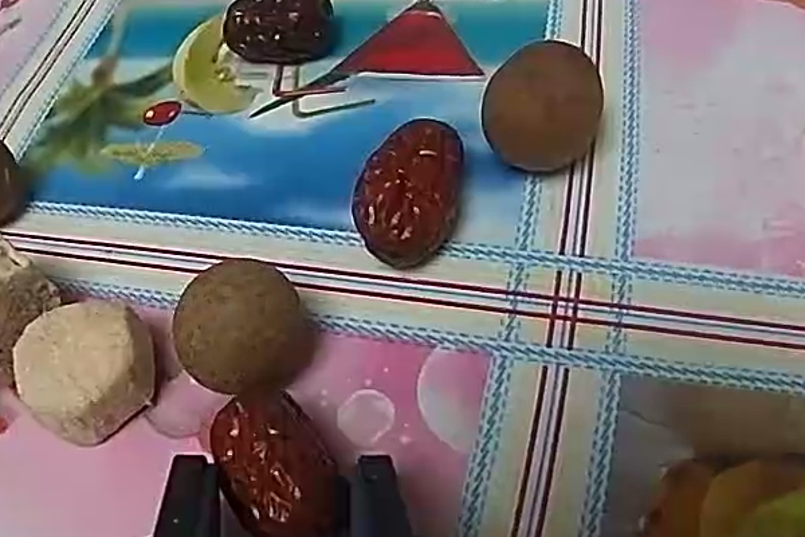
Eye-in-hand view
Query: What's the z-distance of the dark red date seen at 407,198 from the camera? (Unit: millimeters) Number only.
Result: 148
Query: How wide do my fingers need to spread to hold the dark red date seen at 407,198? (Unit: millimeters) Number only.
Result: 19
